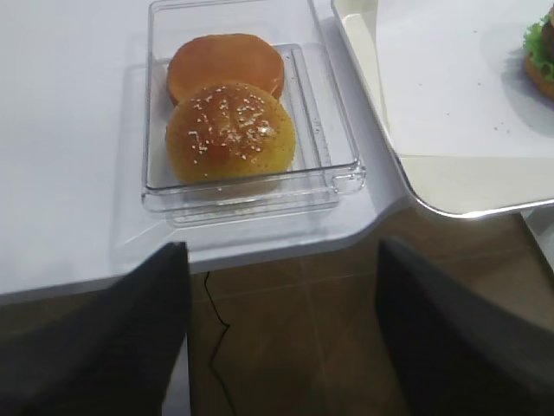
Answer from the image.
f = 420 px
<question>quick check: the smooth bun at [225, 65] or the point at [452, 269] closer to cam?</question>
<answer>The smooth bun at [225, 65]</answer>
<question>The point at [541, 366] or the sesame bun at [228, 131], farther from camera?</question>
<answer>The sesame bun at [228, 131]</answer>
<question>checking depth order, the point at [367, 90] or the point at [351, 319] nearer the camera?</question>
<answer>The point at [367, 90]</answer>
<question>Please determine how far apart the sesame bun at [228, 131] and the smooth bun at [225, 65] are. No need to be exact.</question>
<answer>10 centimeters</answer>
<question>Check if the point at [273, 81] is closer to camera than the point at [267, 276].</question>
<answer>Yes</answer>
